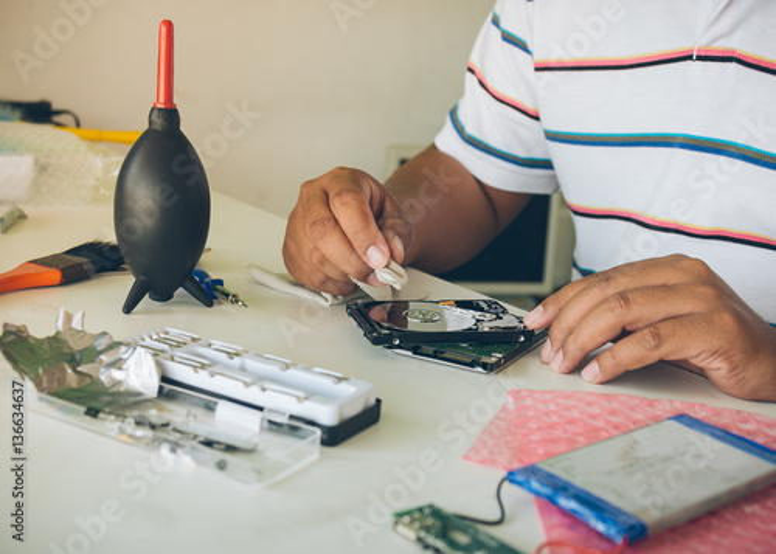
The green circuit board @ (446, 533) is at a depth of 507 mm.
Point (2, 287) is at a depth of 754 mm.
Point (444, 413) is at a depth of 621 mm.
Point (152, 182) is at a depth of 705 mm.
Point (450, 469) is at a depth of 564 mm.
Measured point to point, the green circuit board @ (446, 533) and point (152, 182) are 310 mm apart.
